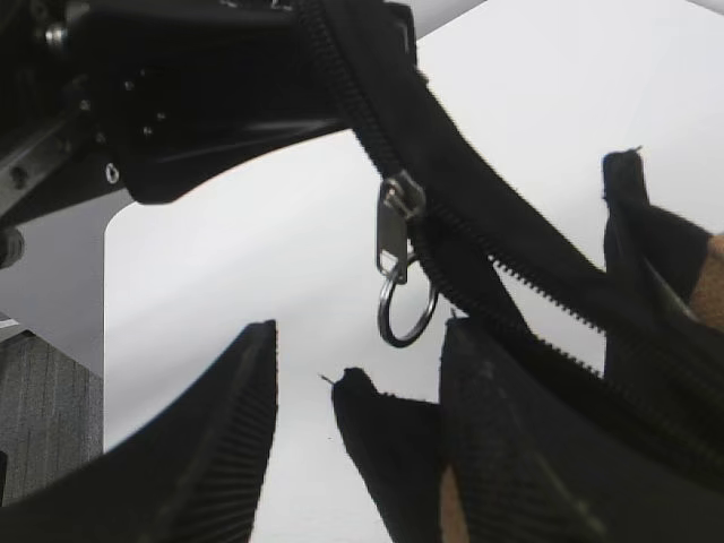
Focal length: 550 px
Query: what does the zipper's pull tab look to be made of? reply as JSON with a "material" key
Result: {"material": "metal"}
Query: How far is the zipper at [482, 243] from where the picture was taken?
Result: roughly 115 mm
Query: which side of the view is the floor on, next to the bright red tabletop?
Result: The tabletop is white, not red, and the floor shows at the lower left.
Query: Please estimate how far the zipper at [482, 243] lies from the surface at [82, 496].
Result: roughly 82 mm
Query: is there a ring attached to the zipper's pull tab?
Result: Yes, a ring hangs from the pull tab.
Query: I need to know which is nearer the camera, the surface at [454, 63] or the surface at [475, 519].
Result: the surface at [475, 519]
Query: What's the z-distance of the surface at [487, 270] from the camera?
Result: roughly 121 mm
